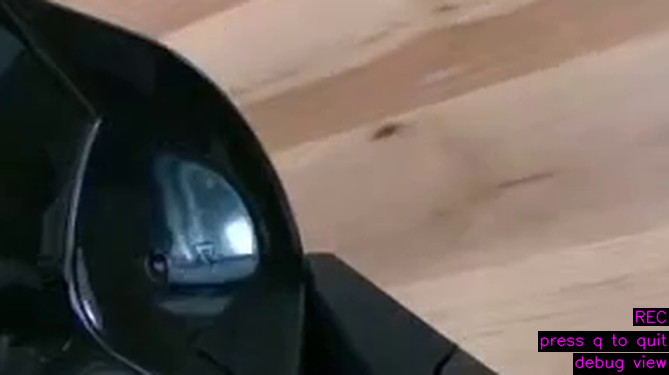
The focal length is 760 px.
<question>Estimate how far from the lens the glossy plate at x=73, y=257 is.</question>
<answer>12.4 cm</answer>
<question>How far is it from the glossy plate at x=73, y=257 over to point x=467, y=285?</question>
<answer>11.1 cm</answer>
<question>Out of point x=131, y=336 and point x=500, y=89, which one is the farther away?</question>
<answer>Point x=500, y=89</answer>
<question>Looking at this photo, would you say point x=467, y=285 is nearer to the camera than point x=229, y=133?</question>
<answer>No</answer>
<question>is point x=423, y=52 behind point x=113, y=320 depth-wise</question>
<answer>Yes</answer>
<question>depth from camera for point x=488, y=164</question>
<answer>19.9 cm</answer>
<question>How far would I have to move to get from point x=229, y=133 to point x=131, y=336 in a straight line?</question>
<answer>3.7 cm</answer>
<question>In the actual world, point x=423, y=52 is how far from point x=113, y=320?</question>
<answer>11.6 cm</answer>
